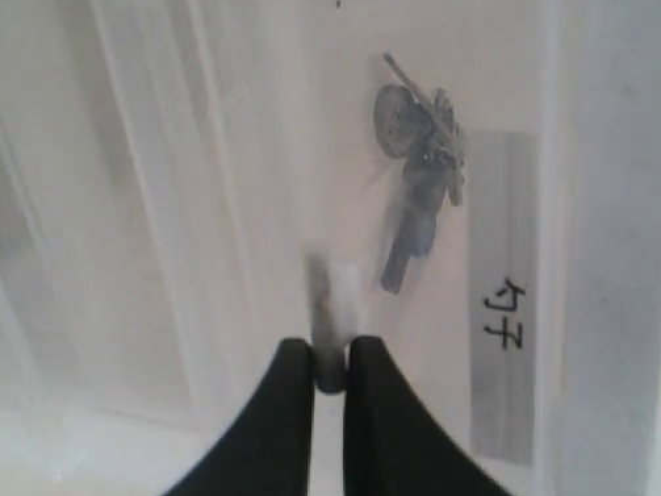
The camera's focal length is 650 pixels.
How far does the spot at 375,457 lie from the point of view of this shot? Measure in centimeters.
8.1 cm
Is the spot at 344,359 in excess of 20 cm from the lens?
Nope
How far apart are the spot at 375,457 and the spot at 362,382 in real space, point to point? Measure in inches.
0.7 in
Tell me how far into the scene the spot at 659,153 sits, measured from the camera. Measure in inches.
5.4 in
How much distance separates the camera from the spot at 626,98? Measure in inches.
5.3 in
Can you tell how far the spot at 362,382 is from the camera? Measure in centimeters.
9.9 cm
